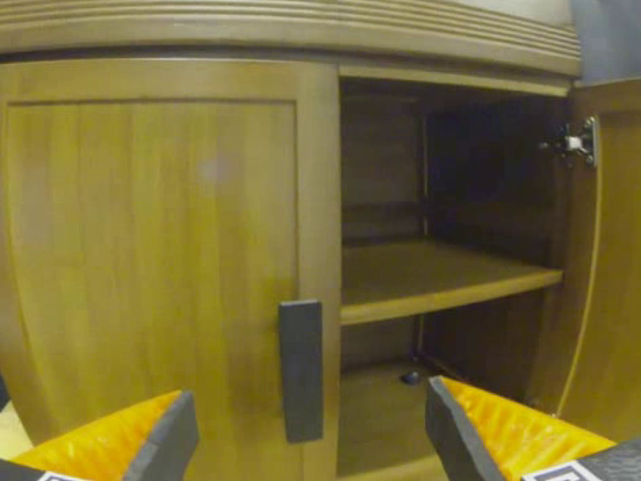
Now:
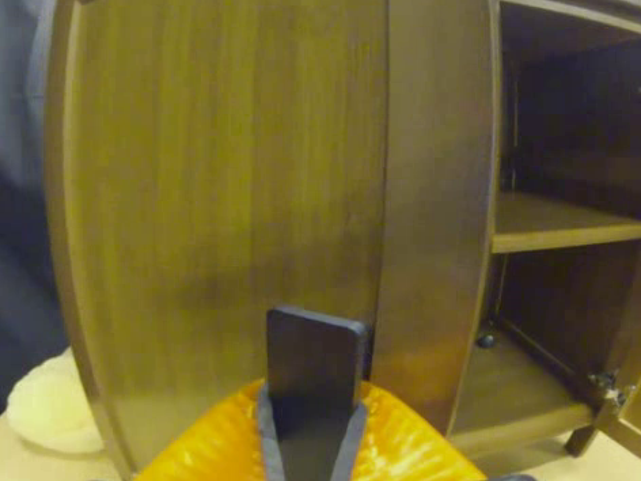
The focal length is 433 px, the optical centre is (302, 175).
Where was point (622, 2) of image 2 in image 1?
[518, 65]
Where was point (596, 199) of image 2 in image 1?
[502, 244]
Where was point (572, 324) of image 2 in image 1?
[489, 358]
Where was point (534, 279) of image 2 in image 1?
[449, 317]
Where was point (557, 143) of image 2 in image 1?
[462, 191]
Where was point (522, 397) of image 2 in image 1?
hidden
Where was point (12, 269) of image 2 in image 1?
out of view
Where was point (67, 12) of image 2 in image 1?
out of view
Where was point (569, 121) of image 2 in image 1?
[473, 170]
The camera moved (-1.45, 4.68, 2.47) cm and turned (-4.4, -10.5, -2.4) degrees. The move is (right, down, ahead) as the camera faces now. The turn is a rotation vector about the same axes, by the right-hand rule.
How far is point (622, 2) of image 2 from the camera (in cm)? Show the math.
Same point in image 1: (518, 65)
Lens distortion: too large to triangulate
Depth by eye ≈ 29.6 cm
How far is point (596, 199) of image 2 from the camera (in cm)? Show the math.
Same point in image 1: (502, 244)
Lens distortion: too large to triangulate
Depth by eye ≈ 46.8 cm
